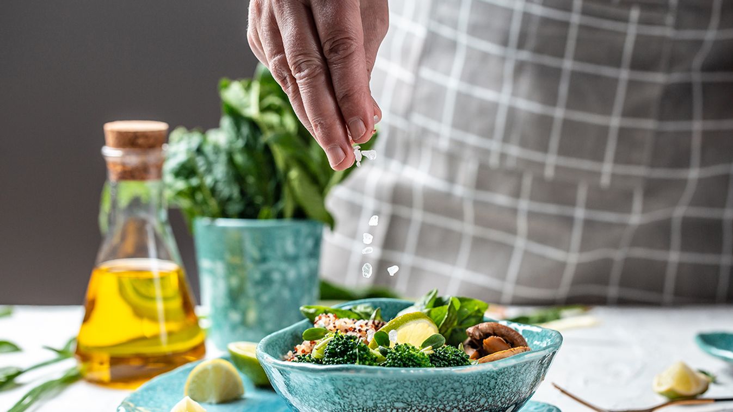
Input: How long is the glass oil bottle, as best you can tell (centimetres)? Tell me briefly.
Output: 20.3 cm, roughly.
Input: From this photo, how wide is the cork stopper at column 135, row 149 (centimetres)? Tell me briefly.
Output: About 5.5 cm, judging by the image.
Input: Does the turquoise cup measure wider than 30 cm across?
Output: No.
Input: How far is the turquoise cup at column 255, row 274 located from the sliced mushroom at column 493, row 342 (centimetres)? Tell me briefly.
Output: Estimated: 28.0 cm.
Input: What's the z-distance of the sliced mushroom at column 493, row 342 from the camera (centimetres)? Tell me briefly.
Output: Around 67.9 cm.
